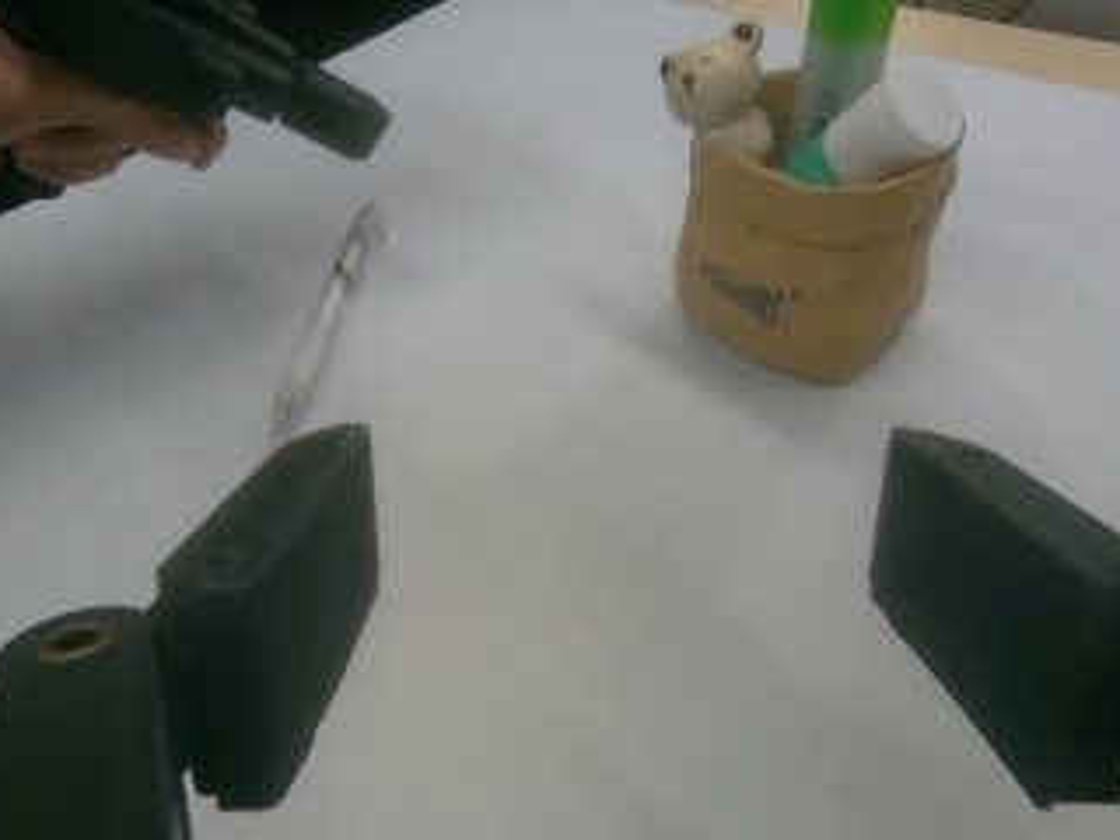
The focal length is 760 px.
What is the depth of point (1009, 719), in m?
0.078
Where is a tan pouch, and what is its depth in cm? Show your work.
Location: (799, 257)
Edges: (677, 264), (925, 264)
Span in the image = 925 - 677 = 248 px
True span ≈ 7.9 cm
Distance = focal length · true span / span in the image = 760 · 7.9 / 248 = 24.2 cm
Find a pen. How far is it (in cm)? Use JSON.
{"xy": [369, 229], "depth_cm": 35.8}
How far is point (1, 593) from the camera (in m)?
0.255
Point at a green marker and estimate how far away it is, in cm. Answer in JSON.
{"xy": [848, 40], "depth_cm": 22.2}
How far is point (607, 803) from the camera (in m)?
0.182
